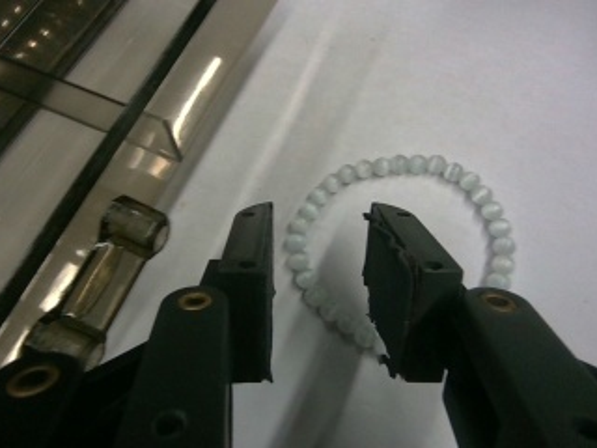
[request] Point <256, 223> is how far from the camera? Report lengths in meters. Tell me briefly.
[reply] Seen from the camera, point <256, 223> lies at a depth of 0.089m.
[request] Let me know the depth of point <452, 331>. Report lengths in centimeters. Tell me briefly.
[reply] From the viewpoint of this photo, point <452, 331> is 7.0cm away.
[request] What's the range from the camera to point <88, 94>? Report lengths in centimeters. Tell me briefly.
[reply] Point <88, 94> sits 15.0cm from the camera.
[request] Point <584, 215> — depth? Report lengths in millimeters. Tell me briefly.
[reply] Point <584, 215> lies at roughly 126mm from the camera.
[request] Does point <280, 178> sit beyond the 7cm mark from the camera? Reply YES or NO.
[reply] YES
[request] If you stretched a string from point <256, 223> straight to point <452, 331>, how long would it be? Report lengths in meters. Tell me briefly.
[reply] The vector from point <256, 223> to point <452, 331> has a length of 0.044m.
